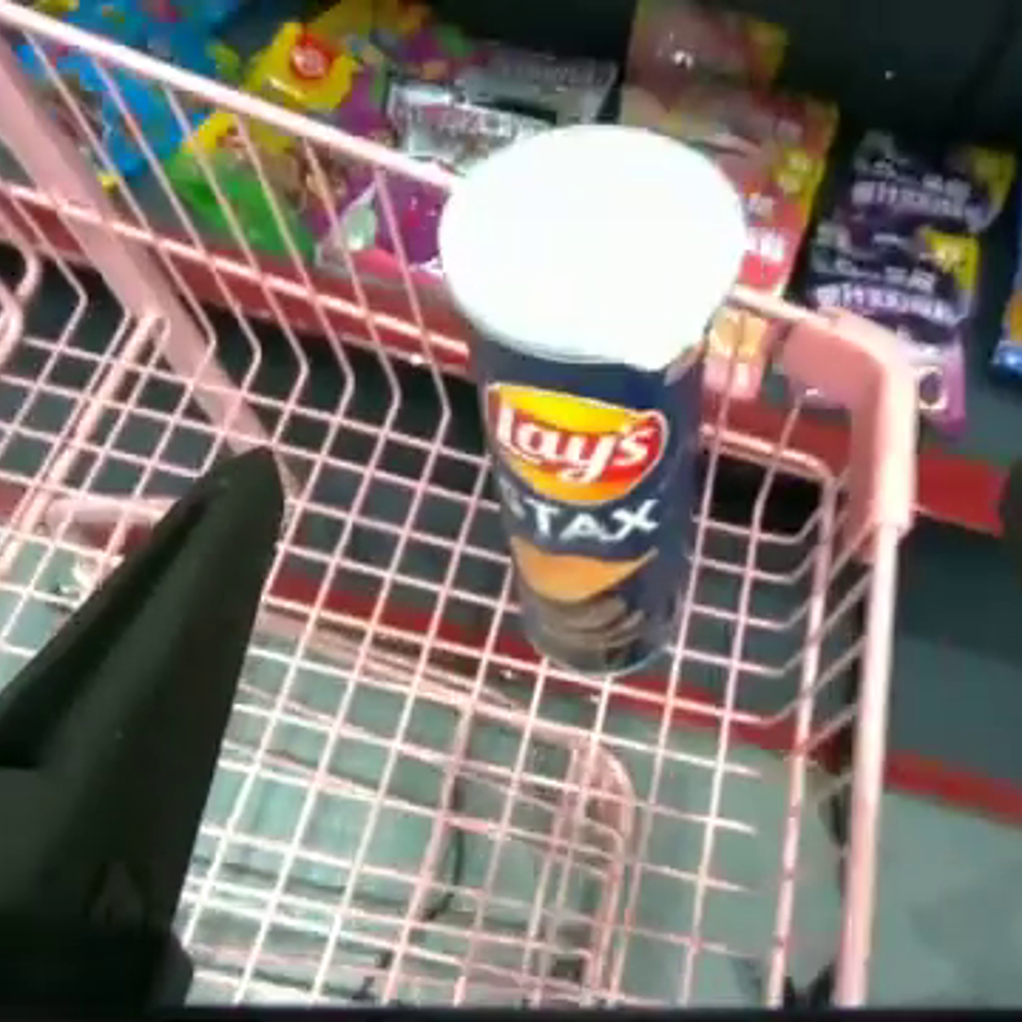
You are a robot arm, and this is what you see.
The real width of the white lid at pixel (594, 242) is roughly 7 cm.
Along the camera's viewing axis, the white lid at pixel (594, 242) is 21 cm out.
